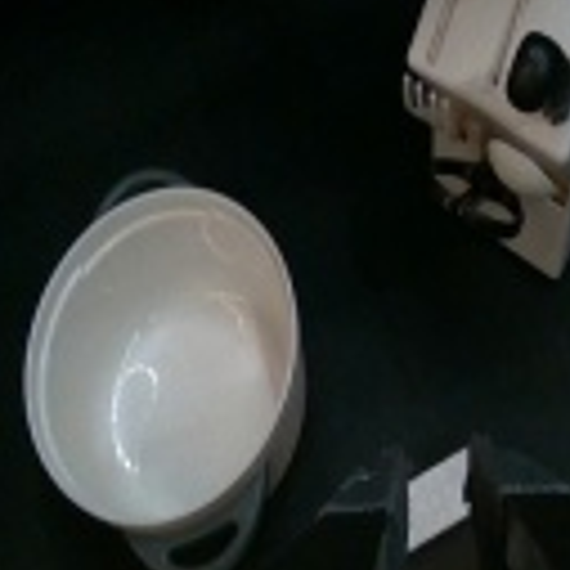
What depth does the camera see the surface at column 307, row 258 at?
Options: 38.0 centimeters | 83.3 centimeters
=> 38.0 centimeters
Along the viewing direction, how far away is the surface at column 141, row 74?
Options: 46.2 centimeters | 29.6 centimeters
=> 46.2 centimeters
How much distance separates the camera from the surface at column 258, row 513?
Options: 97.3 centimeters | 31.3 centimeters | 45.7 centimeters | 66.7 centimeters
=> 31.3 centimeters
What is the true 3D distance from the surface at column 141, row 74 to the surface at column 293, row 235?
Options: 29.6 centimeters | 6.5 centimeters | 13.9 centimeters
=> 13.9 centimeters
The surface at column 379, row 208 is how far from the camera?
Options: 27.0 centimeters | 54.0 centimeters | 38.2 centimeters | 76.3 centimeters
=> 38.2 centimeters
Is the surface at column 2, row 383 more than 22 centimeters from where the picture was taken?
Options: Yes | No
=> Yes
